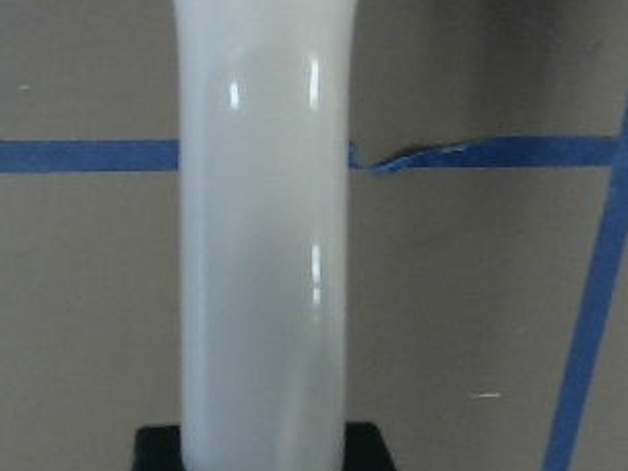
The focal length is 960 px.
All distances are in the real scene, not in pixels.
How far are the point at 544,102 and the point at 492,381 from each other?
10.0 centimetres

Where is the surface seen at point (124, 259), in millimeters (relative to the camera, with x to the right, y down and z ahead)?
(-57, 7, 288)

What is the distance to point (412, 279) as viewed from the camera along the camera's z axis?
0.31m

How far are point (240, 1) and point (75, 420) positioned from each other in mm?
225

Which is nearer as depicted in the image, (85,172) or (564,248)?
(85,172)

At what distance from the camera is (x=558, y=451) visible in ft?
1.17

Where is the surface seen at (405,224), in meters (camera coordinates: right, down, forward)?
(0.028, -0.004, 0.299)

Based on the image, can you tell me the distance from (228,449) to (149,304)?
0.550ft

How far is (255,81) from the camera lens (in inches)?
4.85

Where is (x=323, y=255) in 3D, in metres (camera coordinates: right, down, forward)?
(0.001, 0.003, 0.132)

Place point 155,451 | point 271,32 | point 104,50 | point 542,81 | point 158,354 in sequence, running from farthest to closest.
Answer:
point 158,354
point 542,81
point 104,50
point 155,451
point 271,32

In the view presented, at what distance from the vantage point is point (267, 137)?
12.5 cm

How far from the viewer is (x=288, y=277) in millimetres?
130

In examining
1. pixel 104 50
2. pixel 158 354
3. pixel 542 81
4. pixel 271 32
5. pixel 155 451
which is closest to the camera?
pixel 271 32

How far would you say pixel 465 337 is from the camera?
32.5cm

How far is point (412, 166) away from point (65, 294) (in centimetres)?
11.2

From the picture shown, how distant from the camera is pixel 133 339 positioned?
303 millimetres

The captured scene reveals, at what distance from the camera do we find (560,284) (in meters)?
0.32

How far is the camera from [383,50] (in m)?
0.27

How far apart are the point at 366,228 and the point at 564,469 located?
12.7cm

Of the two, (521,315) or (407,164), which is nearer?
(407,164)

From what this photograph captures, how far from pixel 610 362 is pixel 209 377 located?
0.24m

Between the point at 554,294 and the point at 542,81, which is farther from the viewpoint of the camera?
the point at 554,294
